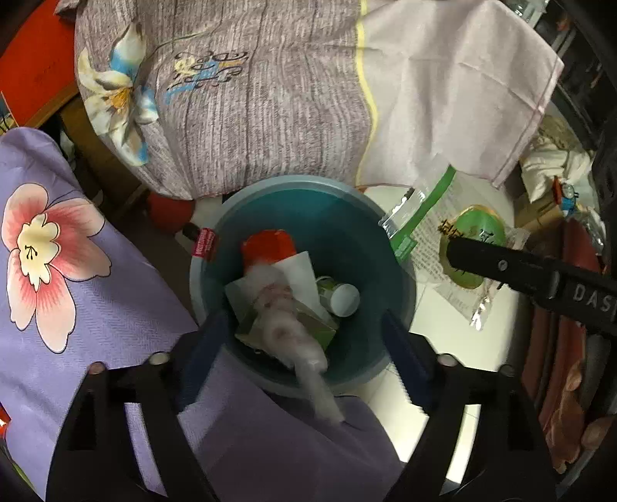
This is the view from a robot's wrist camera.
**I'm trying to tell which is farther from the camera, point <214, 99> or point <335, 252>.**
point <335, 252>

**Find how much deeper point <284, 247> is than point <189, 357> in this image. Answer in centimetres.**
approximately 26 centimetres

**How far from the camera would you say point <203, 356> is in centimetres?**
approximately 8 centimetres

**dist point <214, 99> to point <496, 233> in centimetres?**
approximately 30 centimetres

